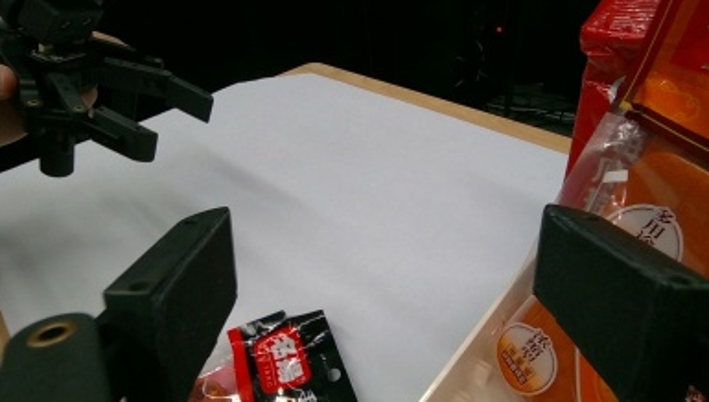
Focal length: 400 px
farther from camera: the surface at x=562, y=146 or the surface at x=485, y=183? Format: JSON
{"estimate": "surface at x=562, y=146"}

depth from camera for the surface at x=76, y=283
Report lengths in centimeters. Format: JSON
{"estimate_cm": 34.2}

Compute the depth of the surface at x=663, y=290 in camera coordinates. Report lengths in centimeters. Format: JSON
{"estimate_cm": 6.2}

